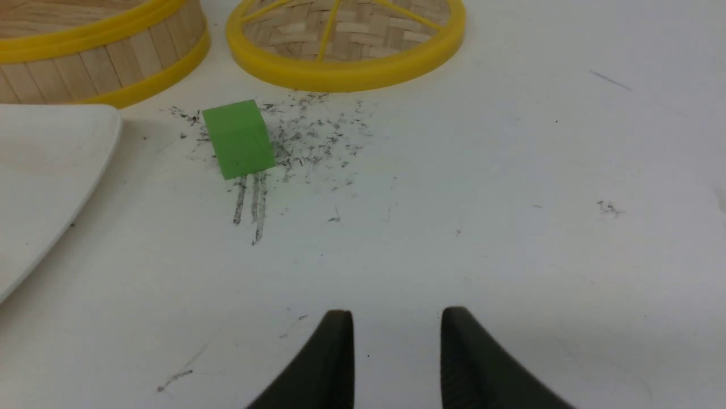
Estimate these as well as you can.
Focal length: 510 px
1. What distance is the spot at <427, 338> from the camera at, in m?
about 0.245m
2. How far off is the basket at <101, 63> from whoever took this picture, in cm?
about 38.6cm
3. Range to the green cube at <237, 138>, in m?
about 0.325m
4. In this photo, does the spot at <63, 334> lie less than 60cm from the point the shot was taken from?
yes
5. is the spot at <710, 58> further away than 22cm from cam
yes
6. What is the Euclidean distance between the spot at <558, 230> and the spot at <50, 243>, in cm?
about 28.0cm
